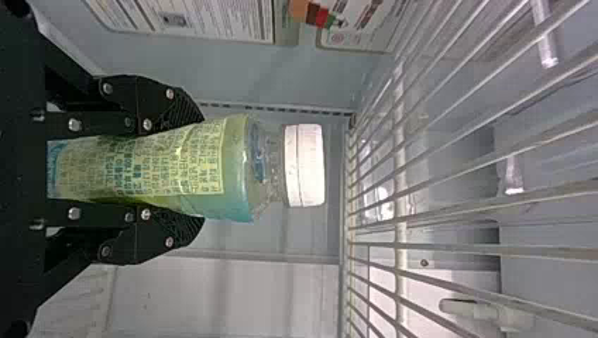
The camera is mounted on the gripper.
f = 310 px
What's the z-distance of the green bottle seen at x=236, y=169 from the camera? Give it in centimeters. Roughly is fine.
13 centimetres.
checking depth order, the point at x=569, y=266 or the point at x=310, y=114 nearer the camera?
The point at x=569, y=266.
the point at x=100, y=52 further than 45 centimetres from cam
No.
Estimate how far the point at x=100, y=52 lies from the green bottle seen at x=236, y=169 in the physical scene. Give it in centimeters. Roughly is fine.
25 centimetres.
